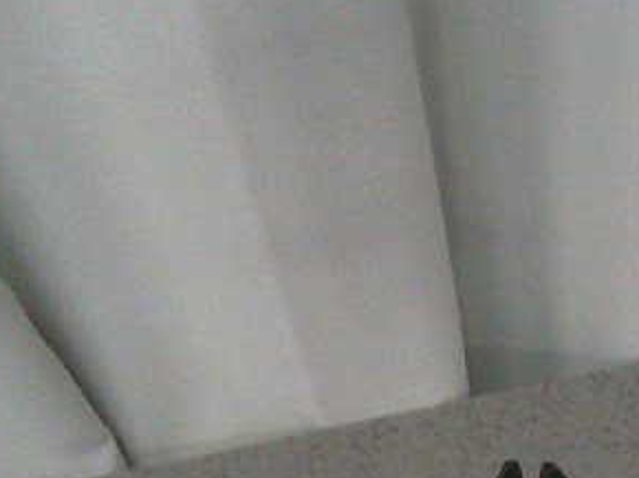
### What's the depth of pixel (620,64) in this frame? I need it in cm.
Approximately 30.5 centimetres.

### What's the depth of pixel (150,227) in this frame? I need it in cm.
Approximately 34.4 centimetres.

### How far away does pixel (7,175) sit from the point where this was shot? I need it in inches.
Approximately 13.2 inches.

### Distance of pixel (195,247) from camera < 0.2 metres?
No.

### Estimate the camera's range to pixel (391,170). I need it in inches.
Approximately 12.7 inches.

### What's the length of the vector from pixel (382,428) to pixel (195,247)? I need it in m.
Approximately 0.128 metres.

